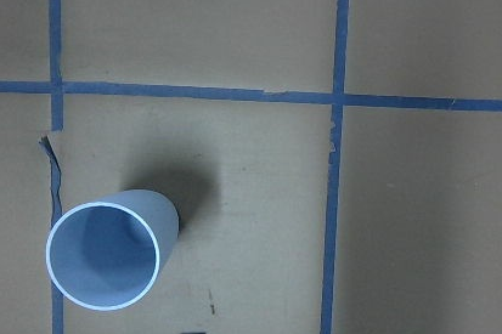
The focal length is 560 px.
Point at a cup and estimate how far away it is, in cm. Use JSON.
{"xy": [111, 245], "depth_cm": 47.0}
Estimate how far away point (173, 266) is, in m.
0.503
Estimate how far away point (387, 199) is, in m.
0.499
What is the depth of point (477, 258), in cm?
50.7
